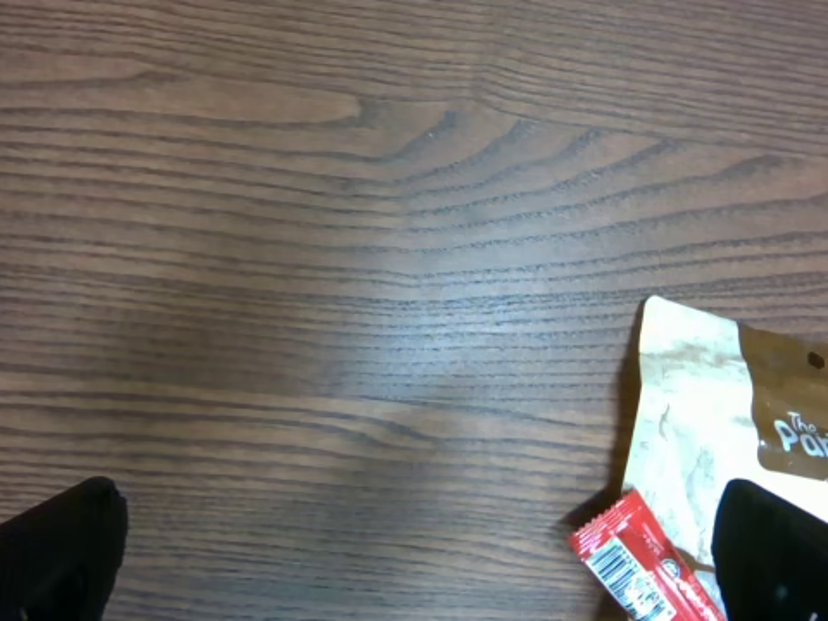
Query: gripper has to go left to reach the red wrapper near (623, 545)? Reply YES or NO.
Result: NO.
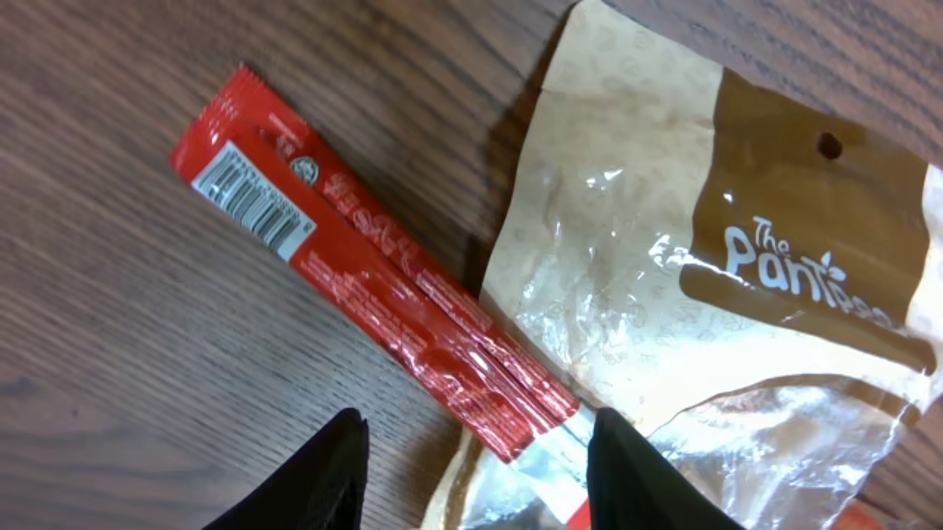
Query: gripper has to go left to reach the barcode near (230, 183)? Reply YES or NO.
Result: YES.
